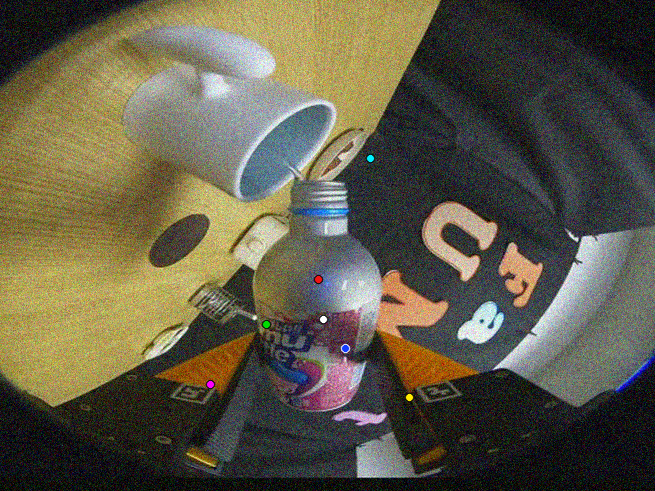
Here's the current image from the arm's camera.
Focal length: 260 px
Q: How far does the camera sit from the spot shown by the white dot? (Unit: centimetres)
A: 10.8 cm
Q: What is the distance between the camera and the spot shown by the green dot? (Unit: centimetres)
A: 11.8 cm
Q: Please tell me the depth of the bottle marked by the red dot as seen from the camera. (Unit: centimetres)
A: 10.7 cm
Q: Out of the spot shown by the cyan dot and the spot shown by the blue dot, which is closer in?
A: the spot shown by the blue dot
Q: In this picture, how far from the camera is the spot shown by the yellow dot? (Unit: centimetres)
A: 7.6 cm
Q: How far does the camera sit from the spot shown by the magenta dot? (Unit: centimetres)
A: 8.1 cm
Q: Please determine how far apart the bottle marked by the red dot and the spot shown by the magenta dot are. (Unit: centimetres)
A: 6.8 cm
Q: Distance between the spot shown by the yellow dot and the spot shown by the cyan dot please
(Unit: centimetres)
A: 75.7 cm
